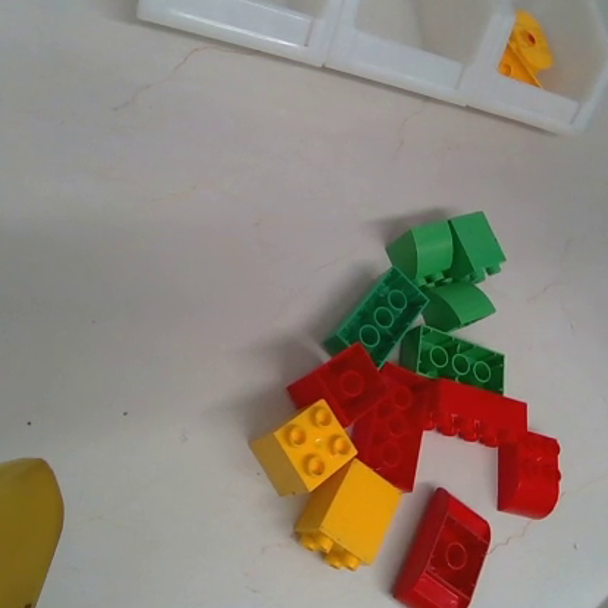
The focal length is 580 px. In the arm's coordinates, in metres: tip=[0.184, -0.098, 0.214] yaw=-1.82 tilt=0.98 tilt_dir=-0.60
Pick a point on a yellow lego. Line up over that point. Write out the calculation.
Yellow lego: at (309, 448)
Going straight down, the gripper lands at: (142, 527)
Gap right in the picture ~ 0.064 m
Gap up in the picture ~ 0.034 m
Picture right, in the arm's axes = (cos(yaw), sin(yaw)) = (cos(-1.82), sin(-1.82)) = (-0.247, -0.969)
Picture up, in the arm's axes = (-sin(yaw), cos(yaw)) = (0.969, -0.247)
Move = gap right * picture right + gap up * picture up = 0.064 * (-0.247, -0.969) + 0.034 * (0.969, -0.247) = (0.017, -0.070) m
New position = tip + move = (0.184, -0.098) + (0.017, -0.070) = (0.201, -0.168) m
Distance to move = sqrt(0.017**2 + (-0.070)**2) = 0.072 m
Already lined up (within 0.02 m)? 0.072 >= 0.02, so no
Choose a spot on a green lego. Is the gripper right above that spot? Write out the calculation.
Green lego: at (381, 320)
Going straight down, the gripper lands at: (142, 527)
Gap right in the picture ~ 0.116 m
Gap up in the picture ~ 0.111 m
Picture right, in the arm's axes = (cos(yaw), sin(yaw)) = (cos(-1.82), sin(-1.82)) = (-0.247, -0.969)
Picture up, in the arm's axes = (-sin(yaw), cos(yaw)) = (0.969, -0.247)
Move = gap right * picture right + gap up * picture up = 0.116 * (-0.247, -0.969) + 0.111 * (0.969, -0.247) = (0.079, -0.140) m
New position = tip + move = (0.184, -0.098) + (0.079, -0.140) = (0.263, -0.238) m
Distance to move = sqrt(0.079**2 + (-0.140)**2) = 0.161 m
Lined up (within 0.02 m)? 0.161 >= 0.02, so no
